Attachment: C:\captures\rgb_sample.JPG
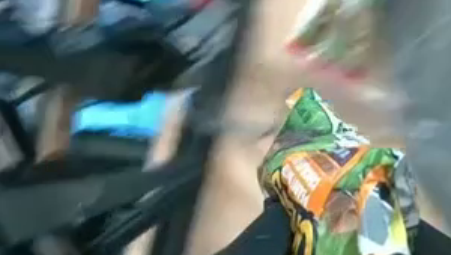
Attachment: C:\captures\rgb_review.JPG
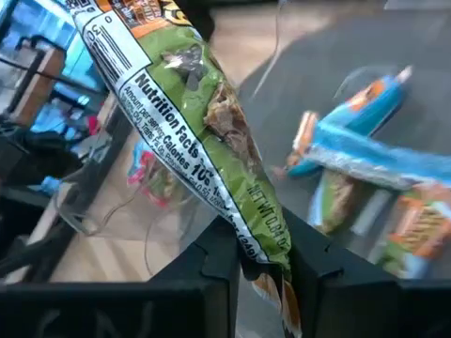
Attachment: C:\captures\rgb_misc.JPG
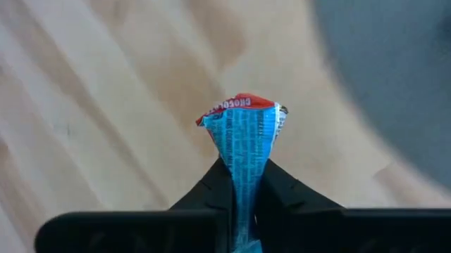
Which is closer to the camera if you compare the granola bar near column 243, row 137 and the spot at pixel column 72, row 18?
the granola bar near column 243, row 137
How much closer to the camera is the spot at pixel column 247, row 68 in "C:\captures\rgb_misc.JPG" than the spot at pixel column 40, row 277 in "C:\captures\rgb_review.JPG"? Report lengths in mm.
404mm
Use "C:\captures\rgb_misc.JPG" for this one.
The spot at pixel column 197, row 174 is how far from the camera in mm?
approximately 174mm
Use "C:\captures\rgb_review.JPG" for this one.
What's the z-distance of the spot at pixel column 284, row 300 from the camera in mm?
approximately 80mm
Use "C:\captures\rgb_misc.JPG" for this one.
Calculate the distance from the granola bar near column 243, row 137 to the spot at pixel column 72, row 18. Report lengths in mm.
approximately 208mm
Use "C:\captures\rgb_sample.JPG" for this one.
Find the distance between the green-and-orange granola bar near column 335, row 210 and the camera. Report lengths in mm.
approximately 80mm
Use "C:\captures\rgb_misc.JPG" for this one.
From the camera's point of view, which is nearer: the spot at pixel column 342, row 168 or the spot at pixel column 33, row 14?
the spot at pixel column 342, row 168
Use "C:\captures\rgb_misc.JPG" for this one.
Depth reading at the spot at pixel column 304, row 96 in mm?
approximately 165mm
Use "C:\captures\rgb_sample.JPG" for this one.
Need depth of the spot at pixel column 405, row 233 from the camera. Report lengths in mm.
approximately 73mm
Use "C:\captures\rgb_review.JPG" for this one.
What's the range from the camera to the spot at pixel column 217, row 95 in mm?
approximately 81mm
